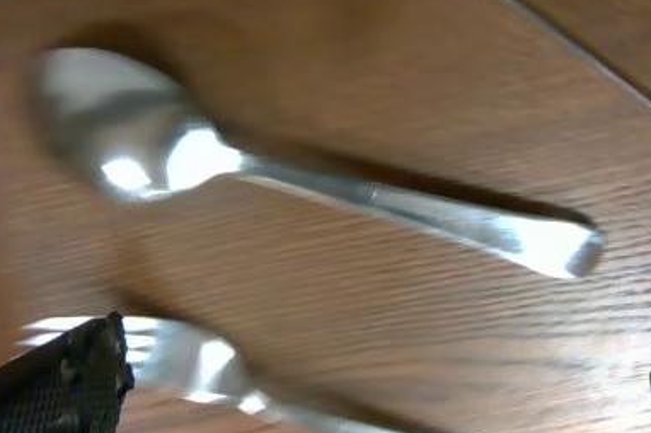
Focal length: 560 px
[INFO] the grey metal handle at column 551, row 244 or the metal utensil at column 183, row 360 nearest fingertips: the grey metal handle
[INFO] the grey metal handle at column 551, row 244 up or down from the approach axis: down
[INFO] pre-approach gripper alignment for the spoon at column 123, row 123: 8.2 cm left, 0.6 cm up
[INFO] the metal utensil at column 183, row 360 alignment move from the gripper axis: 7.0 cm left, 7.6 cm down
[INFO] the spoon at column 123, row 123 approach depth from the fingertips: 8.7 cm
